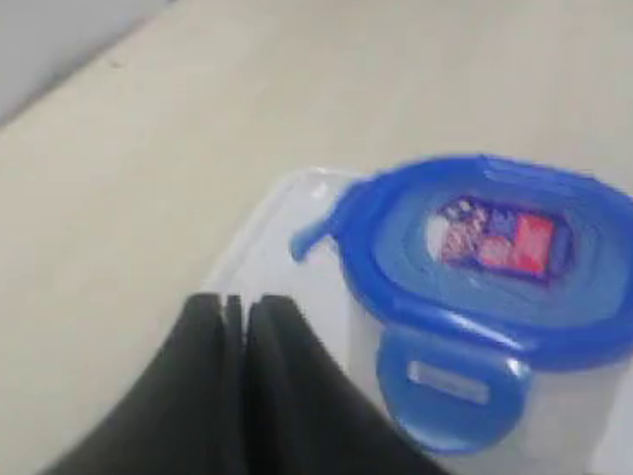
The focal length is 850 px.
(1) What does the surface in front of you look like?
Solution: It is a plain, pale beige surface.
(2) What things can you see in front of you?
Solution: I can see a container with a blue lid and a colourful label, something white beneath or behind it, and my dark gripper fingers.
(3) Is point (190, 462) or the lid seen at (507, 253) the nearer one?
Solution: Point (190, 462) is closer.
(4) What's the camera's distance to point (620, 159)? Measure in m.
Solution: Somewhere near 0.585 meters.
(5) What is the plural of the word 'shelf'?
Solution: Shelves
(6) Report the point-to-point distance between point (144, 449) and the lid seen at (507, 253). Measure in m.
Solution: Looks like 0.158 meters.
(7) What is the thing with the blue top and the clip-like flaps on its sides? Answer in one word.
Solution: Container
